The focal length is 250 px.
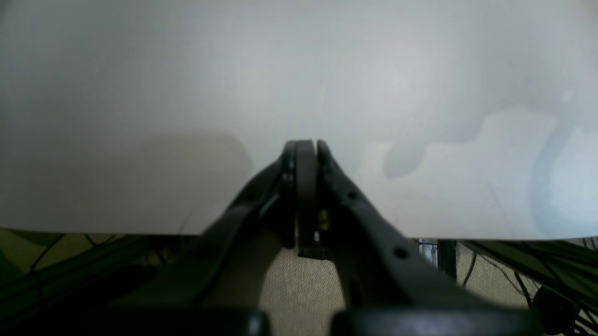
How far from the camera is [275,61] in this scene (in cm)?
14.7

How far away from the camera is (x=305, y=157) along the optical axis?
10.5cm

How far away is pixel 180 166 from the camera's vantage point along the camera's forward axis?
0.15 m

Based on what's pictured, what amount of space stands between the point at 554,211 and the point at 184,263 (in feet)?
0.59

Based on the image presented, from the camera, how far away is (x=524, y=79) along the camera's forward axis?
13.7 cm

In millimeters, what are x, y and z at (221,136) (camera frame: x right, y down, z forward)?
(-49, -21, 150)

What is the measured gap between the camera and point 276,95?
147mm

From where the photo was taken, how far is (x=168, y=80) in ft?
0.50

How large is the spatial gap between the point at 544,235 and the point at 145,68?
247mm

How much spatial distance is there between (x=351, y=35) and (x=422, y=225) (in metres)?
0.11

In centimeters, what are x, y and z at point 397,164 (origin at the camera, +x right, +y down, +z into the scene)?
(5.2, -0.3, 14.2)

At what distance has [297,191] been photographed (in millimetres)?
97

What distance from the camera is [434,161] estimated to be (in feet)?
0.46

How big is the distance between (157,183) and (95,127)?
2.07 inches

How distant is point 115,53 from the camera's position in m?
0.15

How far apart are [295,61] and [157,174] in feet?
0.35

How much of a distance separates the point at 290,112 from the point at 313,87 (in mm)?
19

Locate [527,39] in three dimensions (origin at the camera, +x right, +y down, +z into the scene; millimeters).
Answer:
(123, -72, 138)
